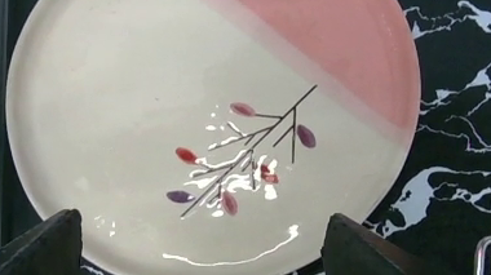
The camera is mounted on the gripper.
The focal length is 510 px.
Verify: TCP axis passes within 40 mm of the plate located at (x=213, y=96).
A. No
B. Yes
A. No
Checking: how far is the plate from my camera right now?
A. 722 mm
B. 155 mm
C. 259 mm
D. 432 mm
C. 259 mm
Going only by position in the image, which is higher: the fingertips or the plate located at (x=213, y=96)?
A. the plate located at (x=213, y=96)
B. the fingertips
A. the plate located at (x=213, y=96)
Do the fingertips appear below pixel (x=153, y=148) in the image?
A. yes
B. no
A. yes
